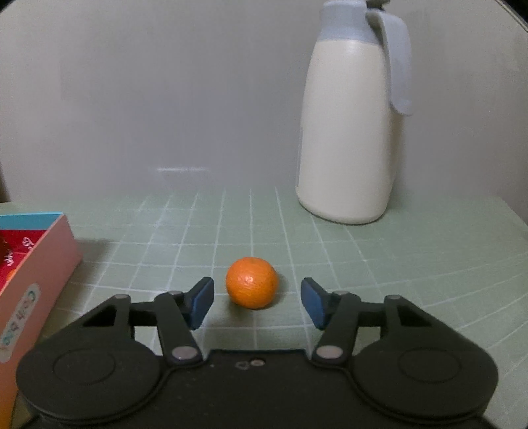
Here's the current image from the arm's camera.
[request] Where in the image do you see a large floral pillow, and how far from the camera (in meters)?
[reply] Not visible.
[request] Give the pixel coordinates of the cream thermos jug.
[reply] <346, 138>
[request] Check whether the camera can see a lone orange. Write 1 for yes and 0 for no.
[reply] 1
